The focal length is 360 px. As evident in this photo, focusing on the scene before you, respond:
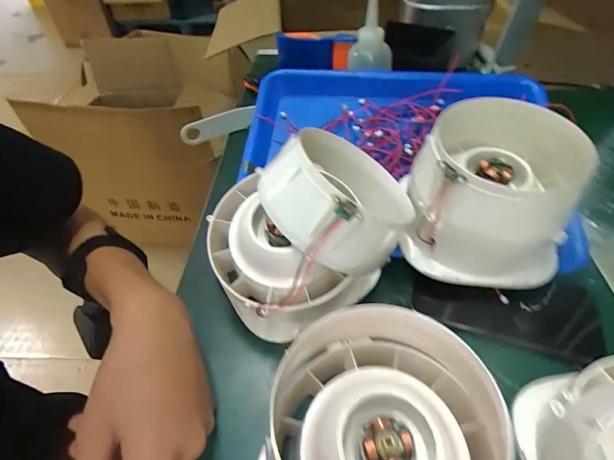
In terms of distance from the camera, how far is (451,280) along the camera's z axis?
30.5cm

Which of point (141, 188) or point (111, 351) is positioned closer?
point (111, 351)

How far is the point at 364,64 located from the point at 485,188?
0.272 meters

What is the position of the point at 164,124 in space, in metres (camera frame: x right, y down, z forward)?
(-0.365, -0.270, 0.913)

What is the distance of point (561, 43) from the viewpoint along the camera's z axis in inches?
32.43

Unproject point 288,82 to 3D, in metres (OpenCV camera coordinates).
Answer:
(-0.024, -0.188, 0.455)

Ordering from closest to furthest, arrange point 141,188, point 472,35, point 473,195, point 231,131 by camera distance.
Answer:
point 473,195, point 231,131, point 472,35, point 141,188

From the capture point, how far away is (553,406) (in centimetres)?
21.8

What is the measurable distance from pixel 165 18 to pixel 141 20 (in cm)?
21.6

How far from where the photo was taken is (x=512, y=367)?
0.276 m

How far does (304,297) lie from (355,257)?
0.161ft

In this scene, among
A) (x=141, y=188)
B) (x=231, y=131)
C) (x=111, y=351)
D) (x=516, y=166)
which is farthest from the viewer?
(x=141, y=188)

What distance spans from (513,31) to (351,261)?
49.7 cm

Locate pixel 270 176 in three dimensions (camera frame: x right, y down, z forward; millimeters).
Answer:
(-29, -43, 289)

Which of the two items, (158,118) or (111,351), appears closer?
(111,351)

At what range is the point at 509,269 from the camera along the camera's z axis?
0.297 metres

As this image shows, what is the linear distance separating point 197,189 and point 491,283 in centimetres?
95.4

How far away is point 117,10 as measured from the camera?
230.8 centimetres

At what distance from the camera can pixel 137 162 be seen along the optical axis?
102.4cm

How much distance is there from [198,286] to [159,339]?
0.385ft

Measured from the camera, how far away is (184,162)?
1016 mm

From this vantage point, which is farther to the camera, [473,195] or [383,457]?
[473,195]

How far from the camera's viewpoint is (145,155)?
1.003 meters
